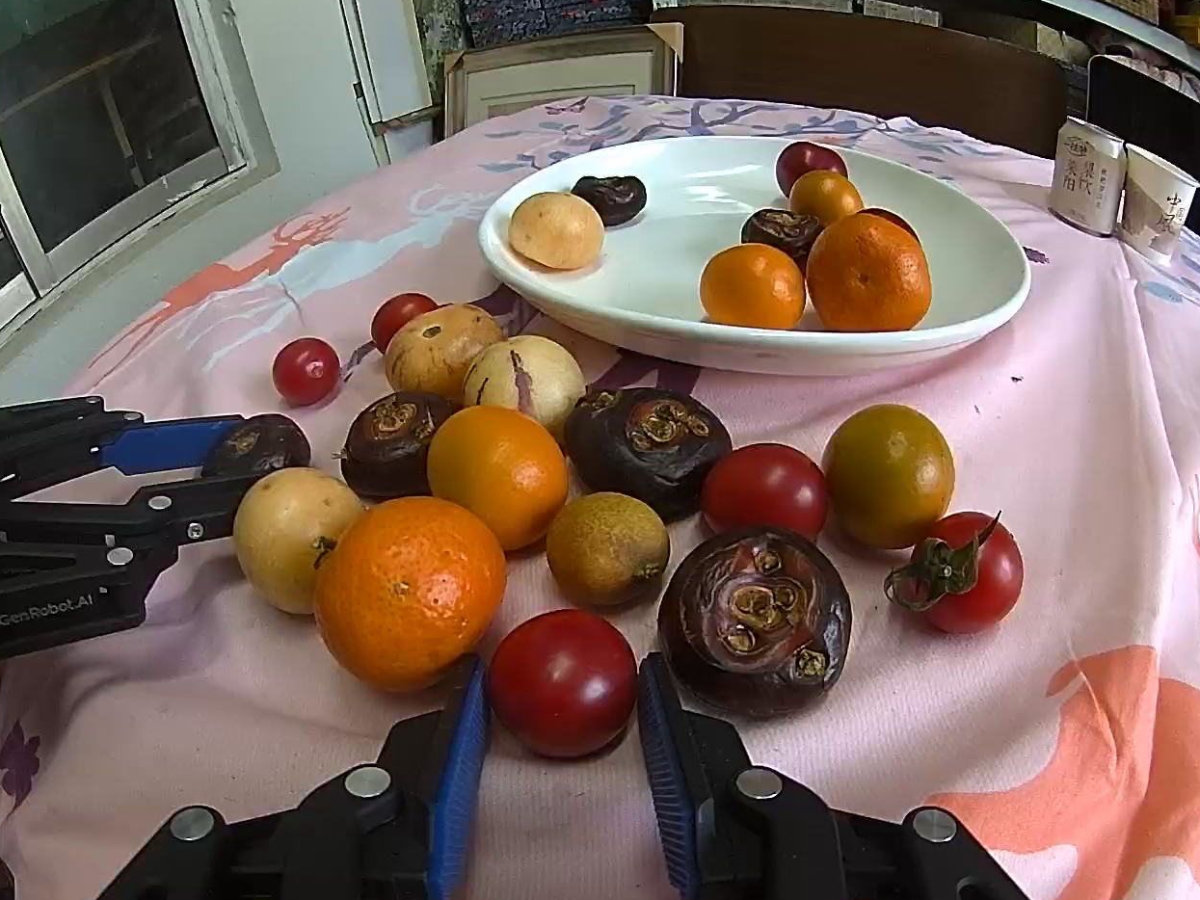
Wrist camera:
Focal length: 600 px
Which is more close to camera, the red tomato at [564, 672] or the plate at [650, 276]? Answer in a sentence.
The nearer to the camera, of the red tomato at [564, 672] and the plate at [650, 276], is the red tomato.
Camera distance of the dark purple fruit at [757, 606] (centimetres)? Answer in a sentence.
The dark purple fruit at [757, 606] sits 11.5 centimetres from the camera.
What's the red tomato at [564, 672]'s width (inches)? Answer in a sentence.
The width across the red tomato at [564, 672] works out to 1.1 inches.
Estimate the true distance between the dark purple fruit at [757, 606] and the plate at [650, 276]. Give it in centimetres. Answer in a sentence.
Taking depth into account, the dark purple fruit at [757, 606] and the plate at [650, 276] are 18.5 centimetres apart.
